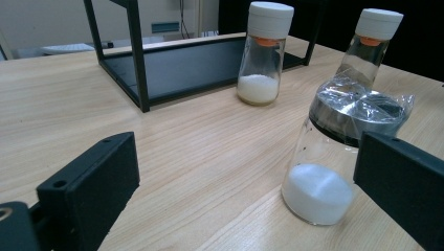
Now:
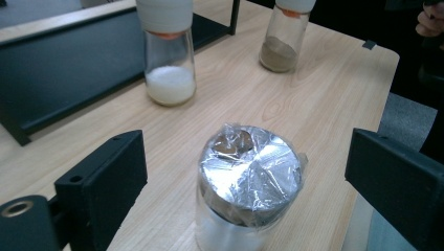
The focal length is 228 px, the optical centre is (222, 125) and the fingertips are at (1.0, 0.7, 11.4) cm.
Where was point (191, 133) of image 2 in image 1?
[273, 125]
